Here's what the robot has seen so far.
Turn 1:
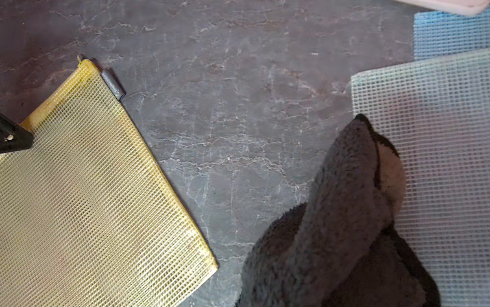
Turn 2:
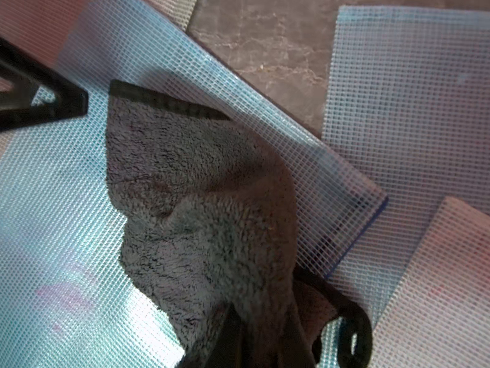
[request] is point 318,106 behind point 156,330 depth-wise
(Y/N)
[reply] N.
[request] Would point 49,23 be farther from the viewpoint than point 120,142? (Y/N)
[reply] Y.
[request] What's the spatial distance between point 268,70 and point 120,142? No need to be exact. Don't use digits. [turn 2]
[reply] Eleven centimetres.
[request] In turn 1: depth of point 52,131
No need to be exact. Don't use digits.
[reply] Thirty-two centimetres.
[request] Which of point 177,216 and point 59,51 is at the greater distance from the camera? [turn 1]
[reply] Point 59,51.
